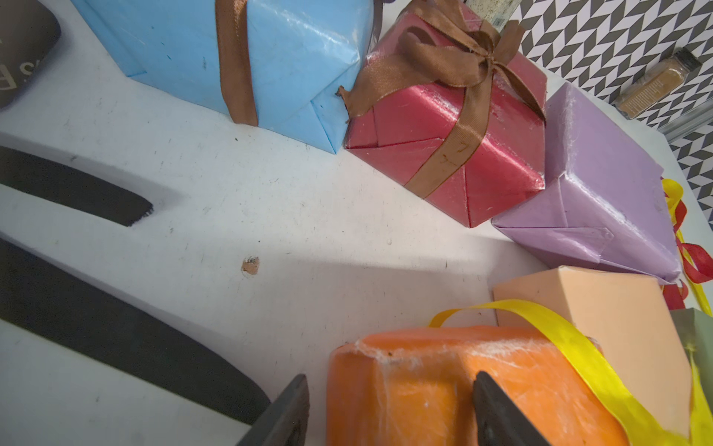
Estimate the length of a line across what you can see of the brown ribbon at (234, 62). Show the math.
Physical span ≈ 1.7 cm
Edges: (219, 64), (249, 61)
Apparent span = √((249 − 219)² + (64 − 61)²) = 30 px
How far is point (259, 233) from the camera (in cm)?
16.1
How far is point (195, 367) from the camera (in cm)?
12.5
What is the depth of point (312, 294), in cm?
16.0
